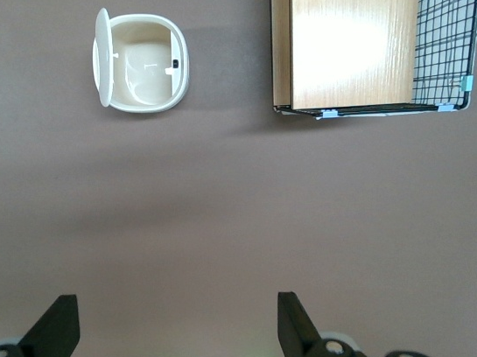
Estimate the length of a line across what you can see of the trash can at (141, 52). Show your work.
Physical size ~ 13.2 cm
Endpoints: (134, 112), (147, 14)
Size in pixels = sqrt((147 - 134)**2 + (112 - 14)**2) = 99 px
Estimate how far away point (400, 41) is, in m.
0.42
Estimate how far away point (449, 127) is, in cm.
59.6
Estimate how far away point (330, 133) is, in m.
0.61
